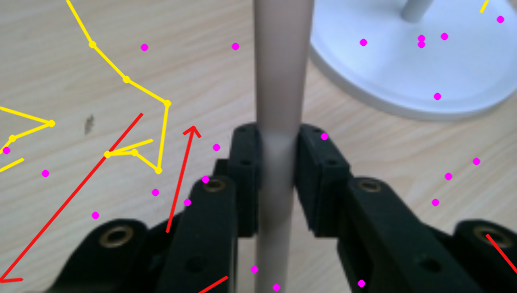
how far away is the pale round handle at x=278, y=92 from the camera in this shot 8.5 cm
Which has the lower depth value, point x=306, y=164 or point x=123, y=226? Point x=123, y=226
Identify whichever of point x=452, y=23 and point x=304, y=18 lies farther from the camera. Point x=452, y=23
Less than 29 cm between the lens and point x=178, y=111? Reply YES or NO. YES
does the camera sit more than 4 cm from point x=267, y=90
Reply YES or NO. YES
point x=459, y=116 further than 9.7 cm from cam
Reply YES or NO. YES
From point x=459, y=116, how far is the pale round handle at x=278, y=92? 19.5 cm
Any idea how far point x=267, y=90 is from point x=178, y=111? 13.2 cm
